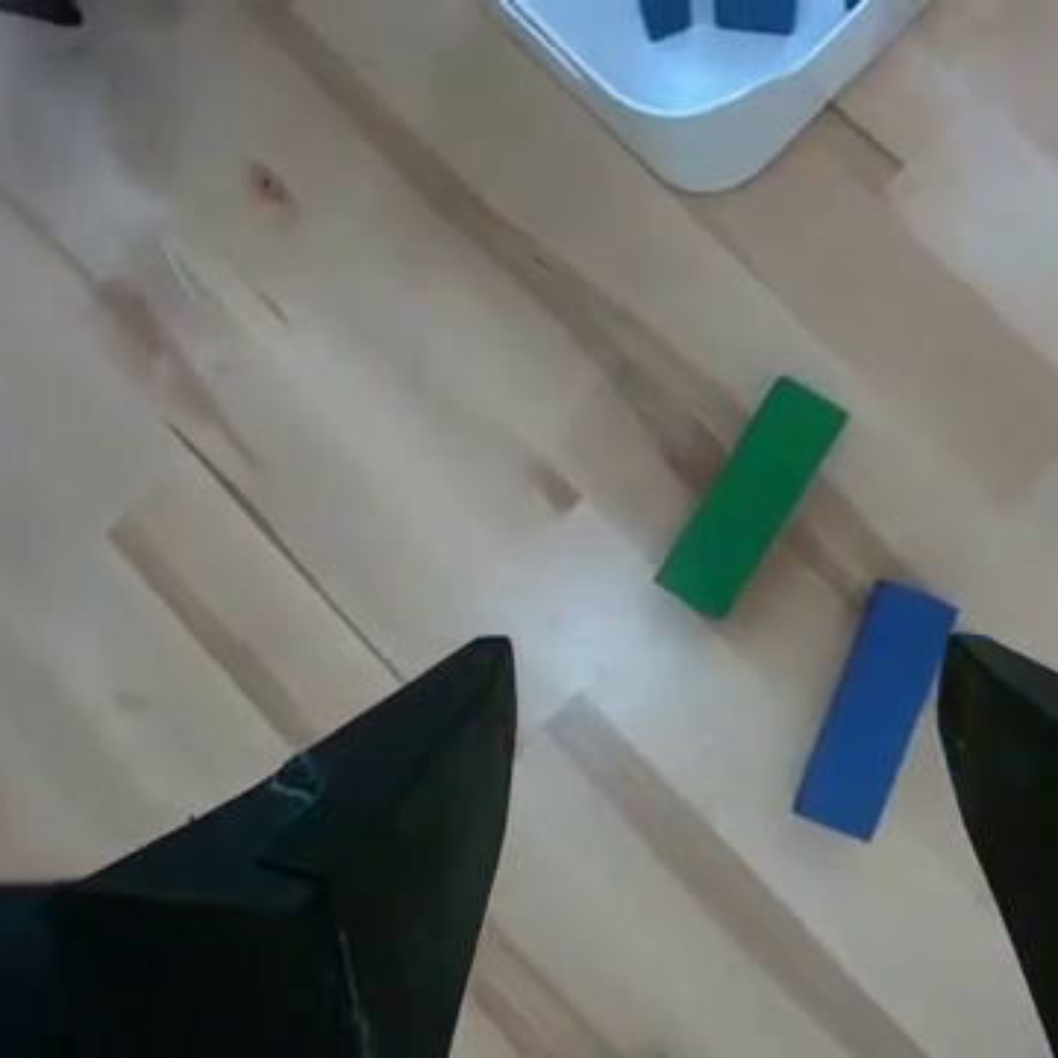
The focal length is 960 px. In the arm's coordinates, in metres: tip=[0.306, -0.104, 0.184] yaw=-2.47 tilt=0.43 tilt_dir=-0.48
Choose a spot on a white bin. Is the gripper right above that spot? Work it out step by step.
White bin: pixel (765, 83)
Going straight down, the gripper lands at: (808, 604)
Gap right in the picture ≈ -0.007 m
Gap up in the picture ≈ 0.129 m
Picture right, in the arm's axes = (cos(yaw), sin(yaw)) = (cos(-2.47), sin(-2.47)) = (-0.783, -0.622)
Picture up, in the arm's axes = (-sin(yaw), cos(yaw)) = (0.622, -0.783)
Move = gap right · picture right + gap up · picture up = -0.007 · (-0.783, -0.622) + 0.129 · (0.622, -0.783) = (0.086, -0.097) m
Goal = tip + move = (0.306, -0.104) + (0.086, -0.097) = (0.392, -0.201) m
Distance to move = √(0.086² + (-0.097)²) = 0.130 m
Lined up (within 0.02 m)? 0.130 ≥ 0.02, so no
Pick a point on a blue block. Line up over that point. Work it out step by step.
Blue block: pixel (894, 659)
Going straight down, the gripper lands at: (808, 604)
Gap right in the picture ≈ 0.025 m
Gap up in the picture ≈ -0.015 m
Picture right, in the arm's axes = (cos(yaw), sin(yaw)) = (cos(-2.47), sin(-2.47)) = (-0.783, -0.622)
Picture up, in the arm's axes = (-sin(yaw), cos(yaw)) = (0.622, -0.783)
Move = gap right · picture right + gap up · picture up = 0.025 · (-0.783, -0.622) + (-0.015) · (0.622, -0.783) = (-0.029, -0.004) m
Goal = tip + move = (0.306, -0.104) + (-0.029, -0.004) = (0.277, -0.108) m
Distance to move = √((-0.029)² + (-0.004)²) = 0.029 m
Already lined up (within 0.02 m)? 0.029 ≥ 0.02, so no
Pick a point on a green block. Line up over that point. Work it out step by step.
Green block: pixel (718, 548)
Going straight down, the gripper lands at: (808, 604)
Gap right in the picture ≈ -0.026 m
Gap up in the picture ≈ 0.017 m
Picture right, in the arm's axes = (cos(yaw), sin(yaw)) = (cos(-2.47), sin(-2.47)) = (-0.783, -0.622)
Picture up, in the arm's axes = (-sin(yaw), cos(yaw)) = (0.622, -0.783)
Move = gap right · picture right + gap up · picture up = -0.026 · (-0.783, -0.622) + 0.017 · (0.622, -0.783) = (0.031, 0.003) m
Goal = tip + move = (0.306, -0.104) + (0.031, 0.003) = (0.337, -0.101) m
Distance to move = √(0.031² + 0.003²) = 0.031 m
Already lined up (within 0.02 m)? 0.031 ≥ 0.02, so no
